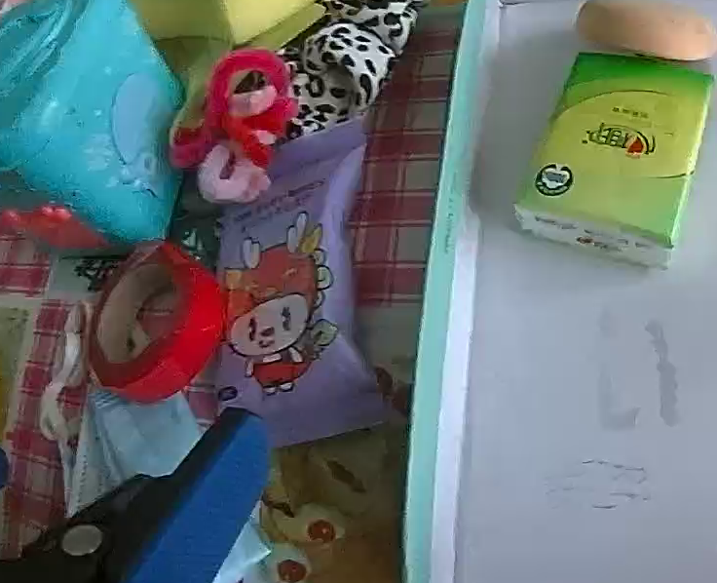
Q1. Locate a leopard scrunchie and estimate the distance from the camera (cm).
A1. column 356, row 28, 19.6 cm

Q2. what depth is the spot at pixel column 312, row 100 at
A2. 20.8 cm.

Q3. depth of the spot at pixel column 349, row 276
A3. 17.8 cm.

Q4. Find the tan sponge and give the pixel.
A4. column 646, row 28

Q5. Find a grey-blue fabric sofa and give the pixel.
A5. I can't tell, because I don't see any grey-blue fabric sofa.

